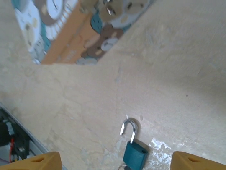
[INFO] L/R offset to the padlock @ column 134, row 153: 2.0 cm right
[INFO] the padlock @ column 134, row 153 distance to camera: 17.4 cm
